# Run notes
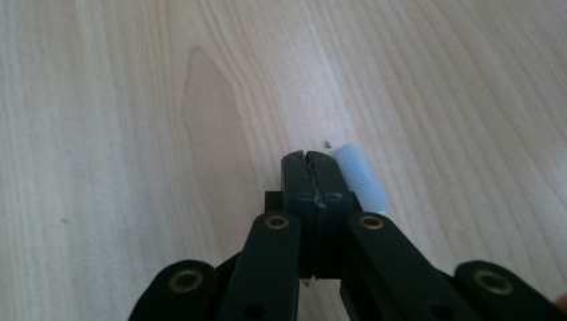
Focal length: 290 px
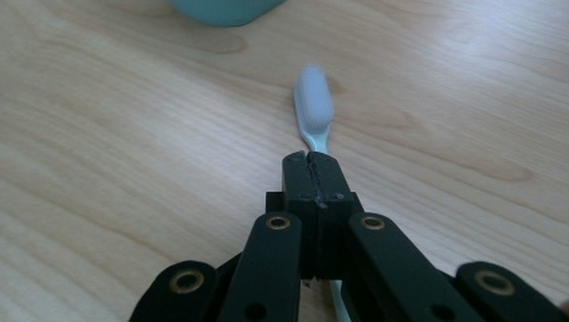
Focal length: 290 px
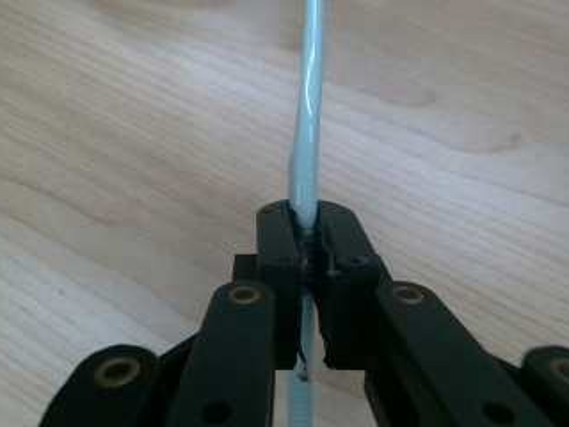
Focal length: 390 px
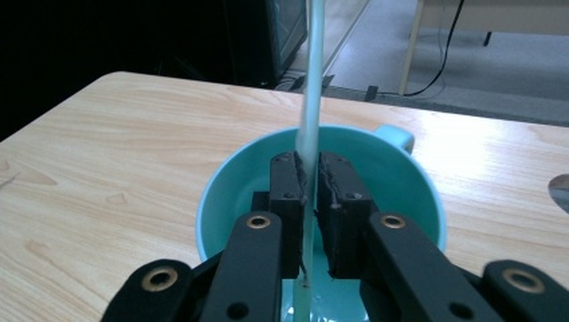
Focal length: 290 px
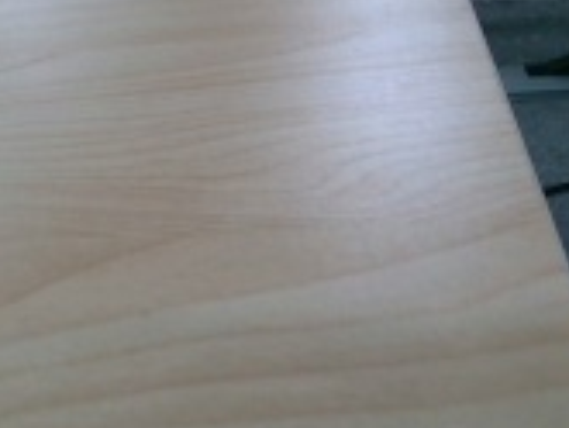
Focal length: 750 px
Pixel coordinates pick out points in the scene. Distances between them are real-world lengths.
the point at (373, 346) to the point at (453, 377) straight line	0.017 meters
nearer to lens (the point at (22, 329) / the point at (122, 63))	the point at (22, 329)
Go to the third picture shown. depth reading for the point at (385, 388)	0.072 meters
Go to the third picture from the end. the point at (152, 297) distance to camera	0.146 meters
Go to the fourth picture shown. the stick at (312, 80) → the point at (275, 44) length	1.397 meters
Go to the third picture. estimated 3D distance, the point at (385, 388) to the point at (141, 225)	0.107 meters
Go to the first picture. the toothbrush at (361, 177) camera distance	0.102 meters
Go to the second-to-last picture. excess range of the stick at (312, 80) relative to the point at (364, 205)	0.028 meters
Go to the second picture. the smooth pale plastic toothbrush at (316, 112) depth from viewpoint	0.108 meters
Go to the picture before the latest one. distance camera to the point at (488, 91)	1.375 meters
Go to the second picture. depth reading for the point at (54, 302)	0.101 meters
